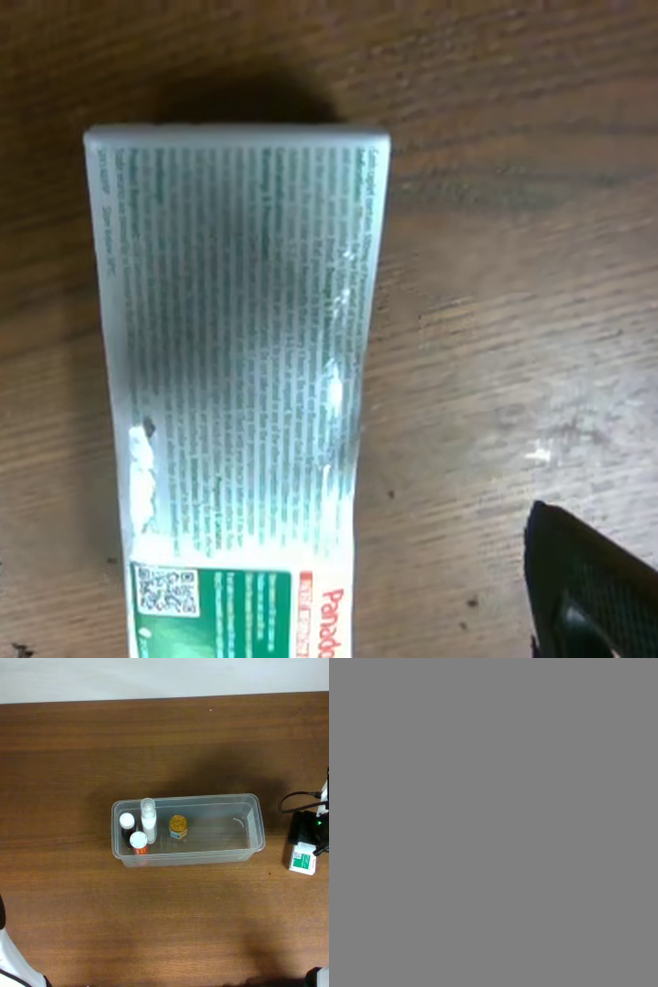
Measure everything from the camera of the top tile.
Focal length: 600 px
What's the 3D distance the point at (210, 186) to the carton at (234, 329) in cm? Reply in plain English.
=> roughly 2.5 centimetres
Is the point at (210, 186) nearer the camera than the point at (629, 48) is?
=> Yes
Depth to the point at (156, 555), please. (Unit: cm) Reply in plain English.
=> The depth is 11.9 centimetres.
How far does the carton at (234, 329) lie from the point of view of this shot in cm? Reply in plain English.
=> 10.4 centimetres, roughly.
